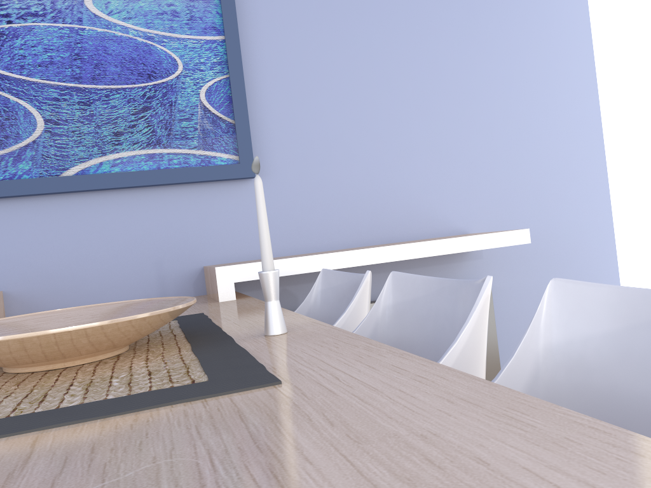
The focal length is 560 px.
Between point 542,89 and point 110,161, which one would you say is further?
point 542,89

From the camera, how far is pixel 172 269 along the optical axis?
7.74 ft

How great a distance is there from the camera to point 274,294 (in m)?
1.08

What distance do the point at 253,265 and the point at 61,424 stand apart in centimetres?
139

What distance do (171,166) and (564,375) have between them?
1855mm

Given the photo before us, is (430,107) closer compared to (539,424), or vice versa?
(539,424)

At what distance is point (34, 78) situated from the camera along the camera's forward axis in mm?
2165

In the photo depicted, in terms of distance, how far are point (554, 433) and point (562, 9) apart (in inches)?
122

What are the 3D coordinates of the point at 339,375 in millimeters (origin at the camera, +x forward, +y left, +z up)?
(701, -17, -163)

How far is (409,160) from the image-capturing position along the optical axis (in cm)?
270

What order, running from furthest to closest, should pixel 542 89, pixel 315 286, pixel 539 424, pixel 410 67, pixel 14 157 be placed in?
pixel 542 89, pixel 410 67, pixel 14 157, pixel 315 286, pixel 539 424

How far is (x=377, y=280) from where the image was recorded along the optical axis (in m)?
2.63

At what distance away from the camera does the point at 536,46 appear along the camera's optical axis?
2.93 metres

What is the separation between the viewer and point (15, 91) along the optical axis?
214 centimetres

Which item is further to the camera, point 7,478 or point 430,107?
point 430,107

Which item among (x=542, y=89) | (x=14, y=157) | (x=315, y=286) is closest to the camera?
(x=315, y=286)

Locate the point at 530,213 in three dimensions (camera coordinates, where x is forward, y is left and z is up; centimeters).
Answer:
(289, -105, 15)

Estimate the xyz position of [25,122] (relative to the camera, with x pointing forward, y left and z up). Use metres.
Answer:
(2.15, 1.15, 0.46)

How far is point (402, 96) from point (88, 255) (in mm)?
1583

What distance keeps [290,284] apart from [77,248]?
0.89 m

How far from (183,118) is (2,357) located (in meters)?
1.60

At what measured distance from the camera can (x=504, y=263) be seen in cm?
284

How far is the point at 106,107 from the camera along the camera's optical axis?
224 centimetres
